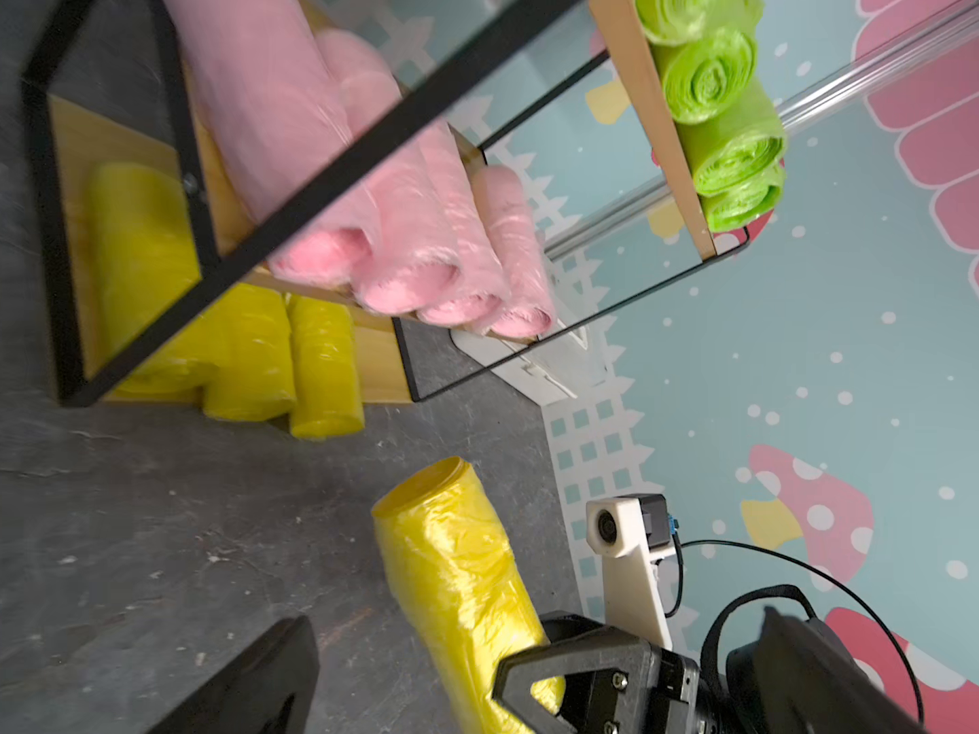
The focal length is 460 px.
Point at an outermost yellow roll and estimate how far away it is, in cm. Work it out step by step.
Pixel: (444, 545)
Opposite edges: (419, 635), (522, 584)
Apparent size = sqrt((522 - 419)**2 + (635 - 584)**2) = 115 px
True size ~ 5.1 cm
Depth = focal length * true size / apparent size = 460 * 5.1 / 115 = 20.4 cm
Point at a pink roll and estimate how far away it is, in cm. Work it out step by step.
Pixel: (526, 319)
Opposite edges: (502, 165), (525, 337)
Apparent size = sqrt((525 - 502)**2 + (337 - 165)**2) = 174 px
True size ~ 13.5 cm
Depth = focal length * true size / apparent size = 460 * 13.5 / 174 = 35.7 cm
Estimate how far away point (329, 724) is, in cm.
32.1
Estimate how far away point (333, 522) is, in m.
0.378
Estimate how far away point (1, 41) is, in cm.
28.8
